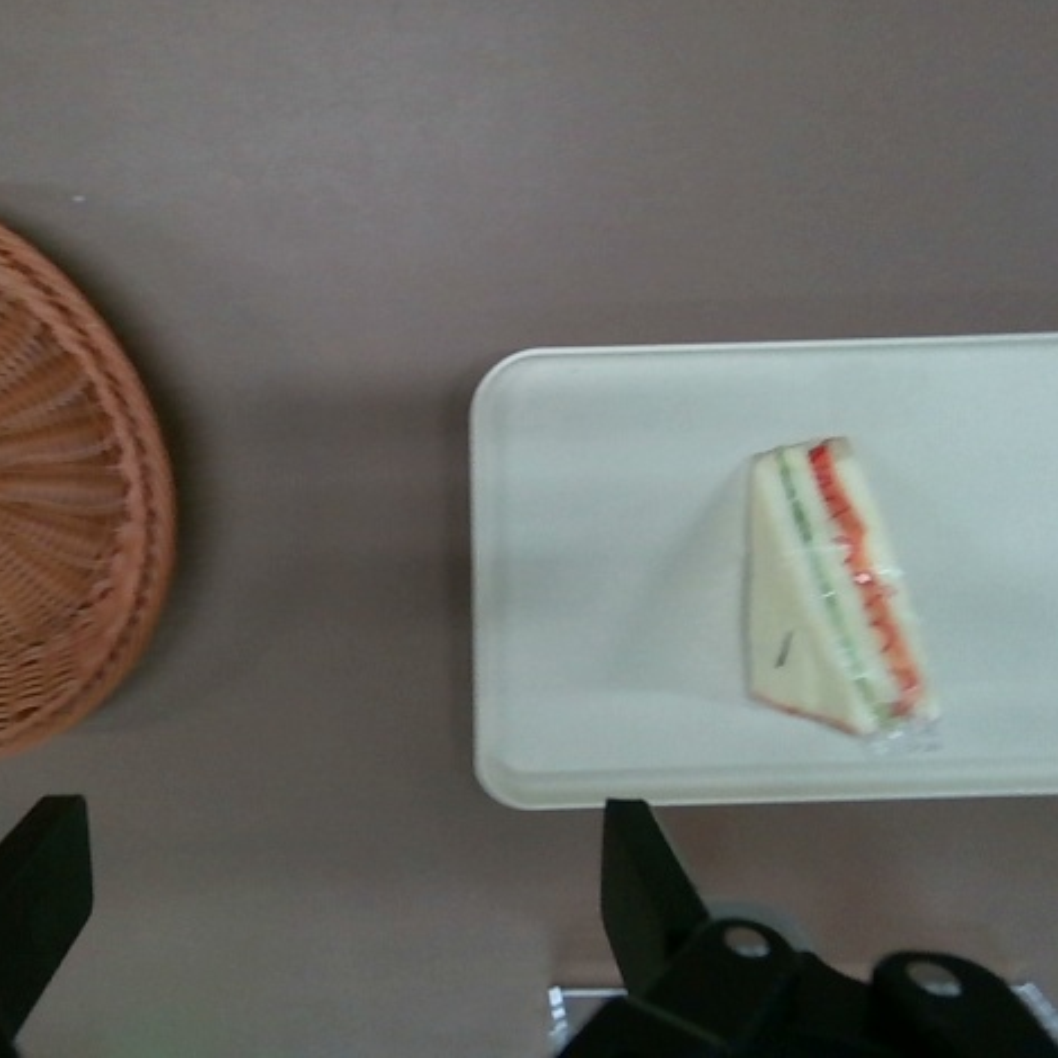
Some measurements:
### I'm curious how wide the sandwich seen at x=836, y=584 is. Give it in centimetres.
8.4 cm

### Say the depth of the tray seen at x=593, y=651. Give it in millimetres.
489 mm

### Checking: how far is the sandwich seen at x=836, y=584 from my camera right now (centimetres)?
41.1 cm

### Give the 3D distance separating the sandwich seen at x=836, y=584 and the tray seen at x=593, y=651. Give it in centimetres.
13.3 cm

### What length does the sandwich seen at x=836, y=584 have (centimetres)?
14.6 cm

